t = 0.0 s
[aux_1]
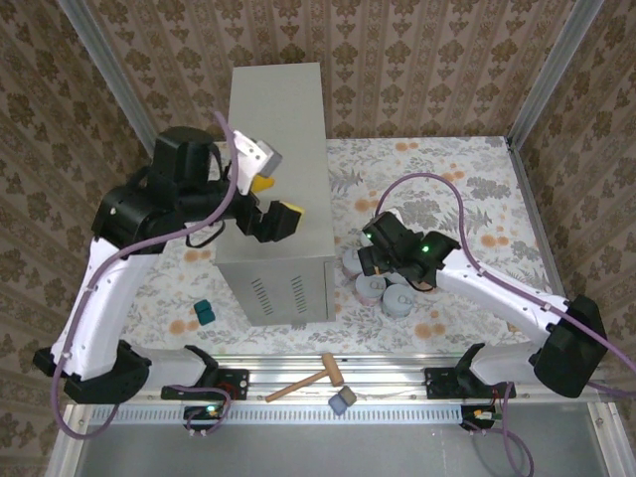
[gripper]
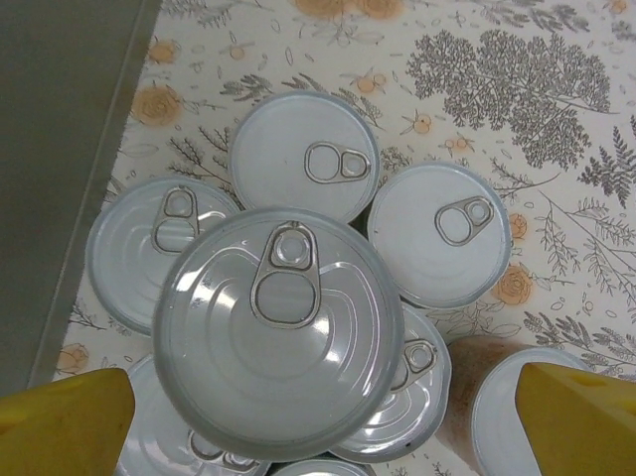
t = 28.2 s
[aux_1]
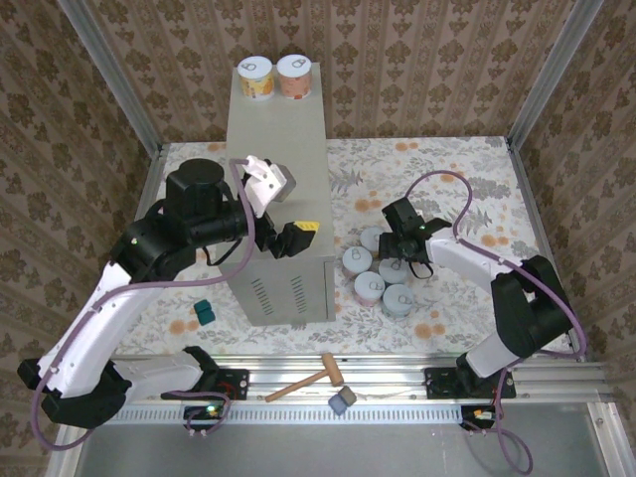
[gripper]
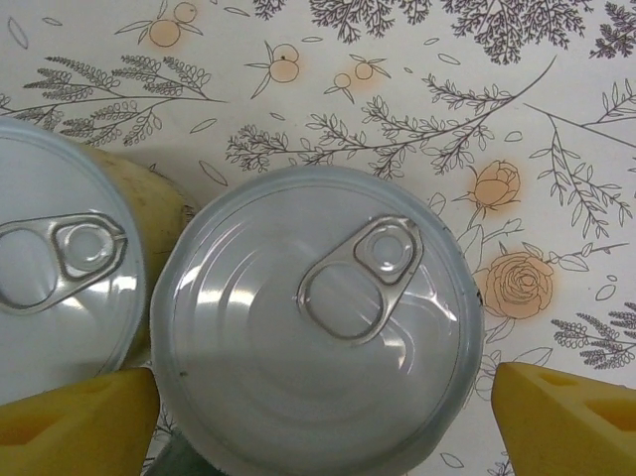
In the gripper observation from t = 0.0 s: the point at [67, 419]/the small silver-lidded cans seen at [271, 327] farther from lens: The small silver-lidded cans seen at [271, 327]
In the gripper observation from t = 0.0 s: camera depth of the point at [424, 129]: 11 inches
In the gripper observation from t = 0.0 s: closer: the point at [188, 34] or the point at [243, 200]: The point at [243, 200]
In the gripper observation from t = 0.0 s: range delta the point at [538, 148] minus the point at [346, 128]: 3 inches
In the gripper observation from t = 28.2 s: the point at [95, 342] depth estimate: 3 inches
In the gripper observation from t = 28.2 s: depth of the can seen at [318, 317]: 3 inches
